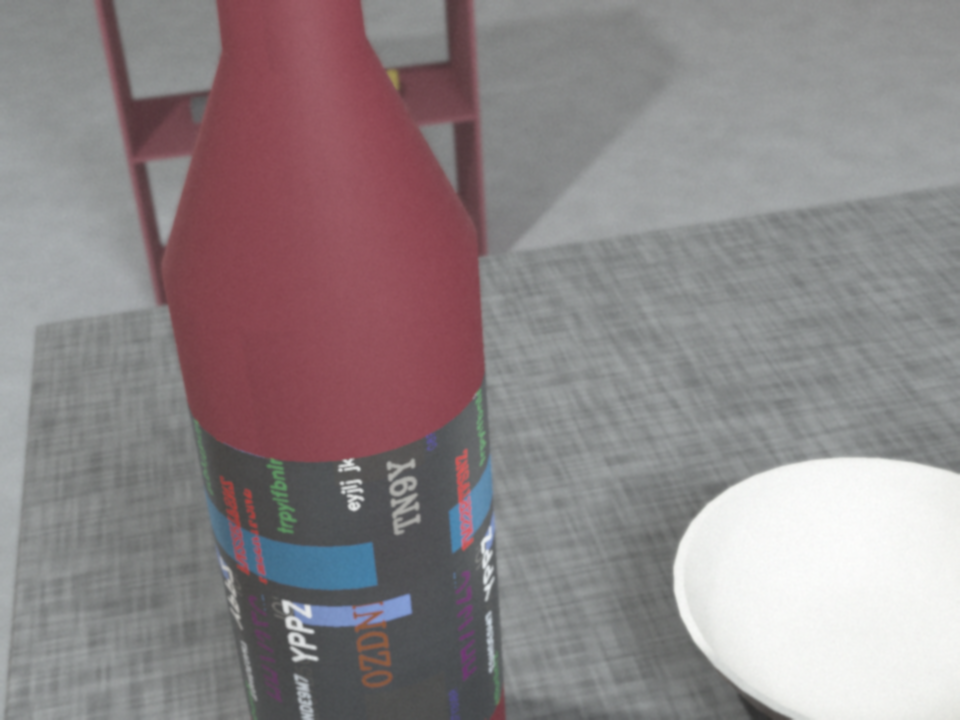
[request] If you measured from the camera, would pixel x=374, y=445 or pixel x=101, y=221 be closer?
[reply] Pixel x=374, y=445 is closest.
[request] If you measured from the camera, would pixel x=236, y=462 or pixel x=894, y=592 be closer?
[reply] Pixel x=236, y=462 is closest.
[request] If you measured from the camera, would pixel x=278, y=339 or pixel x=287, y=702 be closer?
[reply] Pixel x=278, y=339 is closest.
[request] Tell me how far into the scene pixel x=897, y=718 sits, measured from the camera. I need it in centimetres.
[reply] It's 44.5 centimeters away.
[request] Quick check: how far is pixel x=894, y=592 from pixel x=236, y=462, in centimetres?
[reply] I'd say 26.0 centimeters.
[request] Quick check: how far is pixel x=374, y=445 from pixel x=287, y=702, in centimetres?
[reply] roughly 9.2 centimeters
